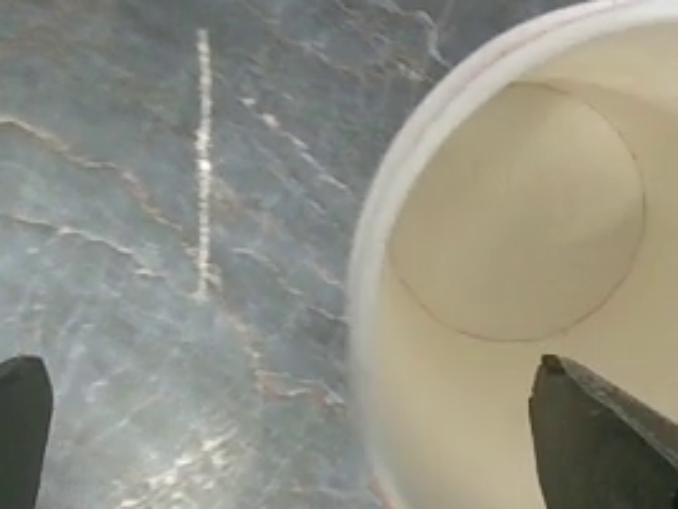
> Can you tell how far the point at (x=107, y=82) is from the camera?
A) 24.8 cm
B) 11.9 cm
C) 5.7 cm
A
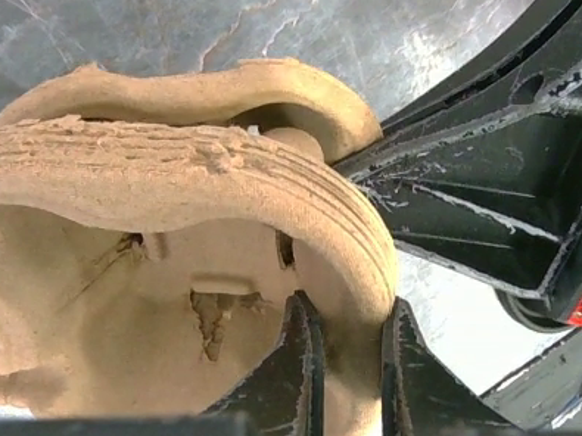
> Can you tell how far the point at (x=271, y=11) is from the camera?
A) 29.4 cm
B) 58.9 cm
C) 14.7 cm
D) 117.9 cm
A
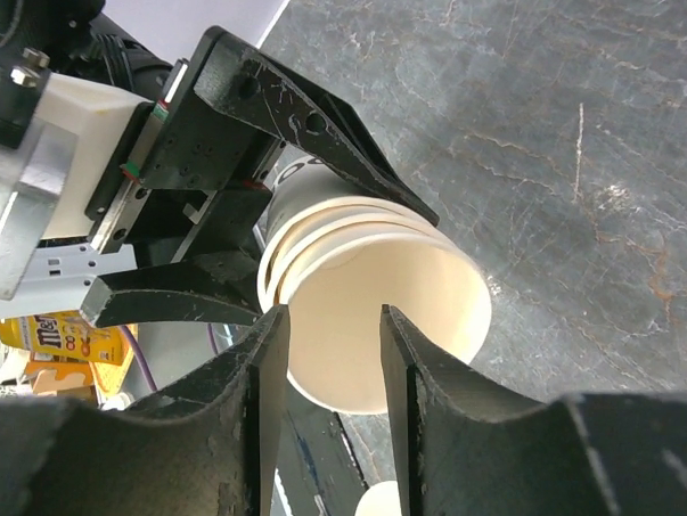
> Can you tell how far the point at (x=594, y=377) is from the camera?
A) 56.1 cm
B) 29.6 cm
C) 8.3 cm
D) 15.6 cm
B
